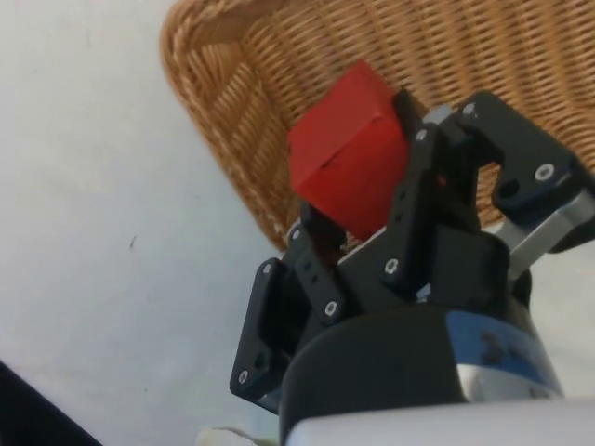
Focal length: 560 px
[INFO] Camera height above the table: 343 mm
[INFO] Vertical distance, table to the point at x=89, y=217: 0 mm
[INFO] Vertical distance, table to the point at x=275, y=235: 66 mm
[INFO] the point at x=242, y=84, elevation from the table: 26 mm
